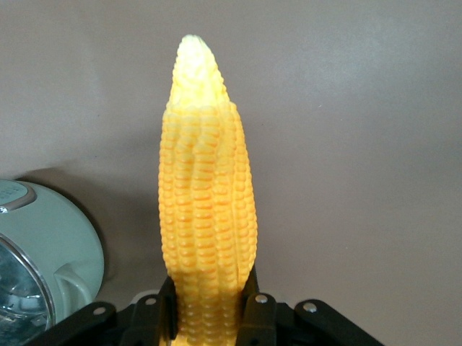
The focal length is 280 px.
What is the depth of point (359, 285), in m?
0.436
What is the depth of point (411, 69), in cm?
35.1
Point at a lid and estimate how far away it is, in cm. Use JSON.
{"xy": [26, 315], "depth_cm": 43.0}
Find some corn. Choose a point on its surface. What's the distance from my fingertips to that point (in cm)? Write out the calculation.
Where the fingertips would meet: pixel (214, 275), depth ≈ 16.4 cm
Corn: pixel (206, 190), depth ≈ 11.8 cm
Ahead = object depth − fingertip depth = 11.8 − 16.4 = -4.6 cm
Right of the fingertips ≈ 0.0 cm
Down from the fingertips ≈ -5.3 cm
Distance = √(ahead² + right² + down²) = √((-4.6)² + 0.0² + (-5.3)²) = 7.0 cm
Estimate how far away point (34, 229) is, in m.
0.335
